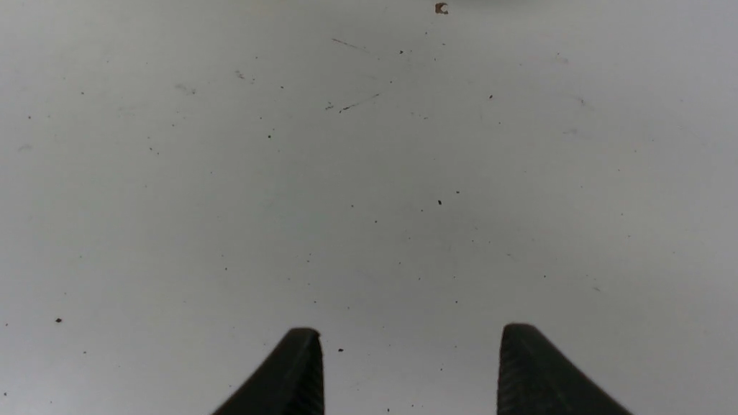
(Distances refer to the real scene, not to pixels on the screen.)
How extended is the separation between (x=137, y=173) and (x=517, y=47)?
22.3cm

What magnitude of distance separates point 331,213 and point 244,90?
0.092 m

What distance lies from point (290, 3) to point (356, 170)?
129mm

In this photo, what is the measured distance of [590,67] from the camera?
37.4 centimetres

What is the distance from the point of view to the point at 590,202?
325 millimetres

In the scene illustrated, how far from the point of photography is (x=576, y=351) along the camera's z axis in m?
0.284

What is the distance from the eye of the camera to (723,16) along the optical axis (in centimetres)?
40.0

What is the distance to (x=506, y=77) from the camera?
36.9 cm

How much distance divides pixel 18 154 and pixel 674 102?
349mm

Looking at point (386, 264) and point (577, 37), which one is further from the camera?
point (577, 37)

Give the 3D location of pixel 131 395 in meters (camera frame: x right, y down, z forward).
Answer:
(-0.097, 0.077, 0.273)

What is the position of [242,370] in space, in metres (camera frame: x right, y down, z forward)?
(-0.054, 0.069, 0.278)

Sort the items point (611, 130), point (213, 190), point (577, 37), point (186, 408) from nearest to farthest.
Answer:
point (186, 408)
point (213, 190)
point (611, 130)
point (577, 37)

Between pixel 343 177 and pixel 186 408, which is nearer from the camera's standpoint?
pixel 186 408

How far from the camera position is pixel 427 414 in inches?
10.61

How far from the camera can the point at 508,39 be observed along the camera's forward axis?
0.385 meters

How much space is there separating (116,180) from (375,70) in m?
0.149

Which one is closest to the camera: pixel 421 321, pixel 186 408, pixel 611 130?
pixel 186 408

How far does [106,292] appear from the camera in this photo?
0.972 ft

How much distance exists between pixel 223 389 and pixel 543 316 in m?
0.143

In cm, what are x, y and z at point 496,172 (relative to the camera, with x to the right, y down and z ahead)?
(6.6, -1.8, 33.4)

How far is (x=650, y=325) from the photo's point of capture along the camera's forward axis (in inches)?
11.47
